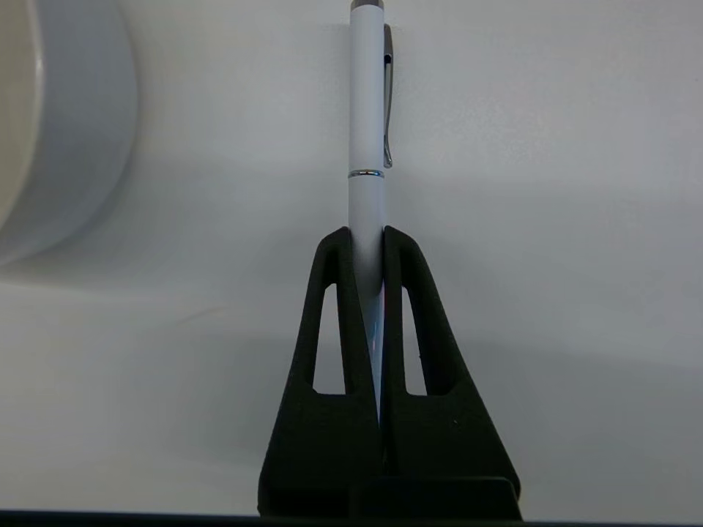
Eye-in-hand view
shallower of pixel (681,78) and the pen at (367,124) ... The pen at (367,124).
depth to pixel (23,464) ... 7.4 inches.
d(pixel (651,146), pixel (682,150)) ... 0.4 inches.
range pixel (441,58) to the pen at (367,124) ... 2.0 inches.
